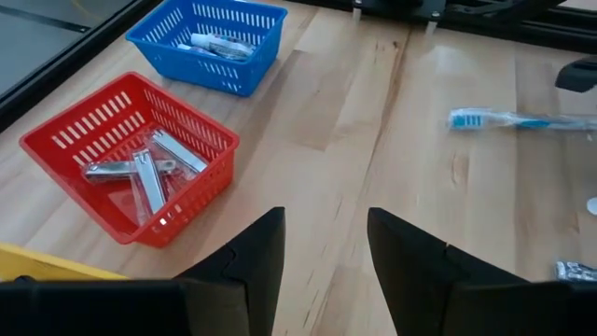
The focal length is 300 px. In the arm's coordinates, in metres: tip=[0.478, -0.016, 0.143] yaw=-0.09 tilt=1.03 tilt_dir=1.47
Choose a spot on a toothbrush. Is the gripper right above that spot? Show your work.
Toothbrush: at (469, 118)
Spot straight below the gripper: (313, 319)
Offset right in the image ~ 0.167 m
Offset up in the image ~ 0.186 m
Image right, in the arm's axes = (cos(yaw), sin(yaw)) = (cos(-0.09), sin(-0.09)) = (0.996, -0.090)
Image up, in the arm's axes = (-sin(yaw), cos(yaw)) = (0.090, 0.996)
Move = offset right * image right + offset up * image up = 0.167 * (0.996, -0.090) + 0.186 * (0.090, 0.996) = (0.183, 0.170) m
Target = tip + move = (0.478, -0.016) + (0.183, 0.170) = (0.661, 0.154) m
Distance to move = sqrt(0.183**2 + 0.170**2) = 0.250 m
Lined up (within 0.02 m)? 0.250 >= 0.02, so no
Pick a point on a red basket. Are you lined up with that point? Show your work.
Red basket: at (94, 133)
Spot straight below the gripper: (313, 319)
Offset right in the image ~ -0.206 m
Offset up in the image ~ 0.153 m
Image right, in the arm's axes = (cos(yaw), sin(yaw)) = (cos(-0.09), sin(-0.09)) = (0.996, -0.090)
Image up, in the arm's axes = (-sin(yaw), cos(yaw)) = (0.090, 0.996)
Move = offset right * image right + offset up * image up = -0.206 * (0.996, -0.090) + 0.153 * (0.090, 0.996) = (-0.191, 0.171) m
Target = tip + move = (0.478, -0.016) + (-0.191, 0.171) = (0.287, 0.155) m
Distance to move = sqrt((-0.191)**2 + 0.171**2) = 0.256 m
Lined up (within 0.02 m)? 0.256 >= 0.02, so no
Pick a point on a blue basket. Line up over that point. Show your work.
Blue basket: at (249, 21)
Spot straight below the gripper: (313, 319)
Offset right in the image ~ -0.075 m
Offset up in the image ~ 0.334 m
Image right, in the arm's axes = (cos(yaw), sin(yaw)) = (cos(-0.09), sin(-0.09)) = (0.996, -0.090)
Image up, in the arm's axes = (-sin(yaw), cos(yaw)) = (0.090, 0.996)
Move = offset right * image right + offset up * image up = -0.075 * (0.996, -0.090) + 0.334 * (0.090, 0.996) = (-0.045, 0.339) m
Target = tip + move = (0.478, -0.016) + (-0.045, 0.339) = (0.433, 0.323) m
Distance to move = sqrt((-0.045)**2 + 0.339**2) = 0.342 m
Already lined up (within 0.02 m)? 0.342 >= 0.02, so no
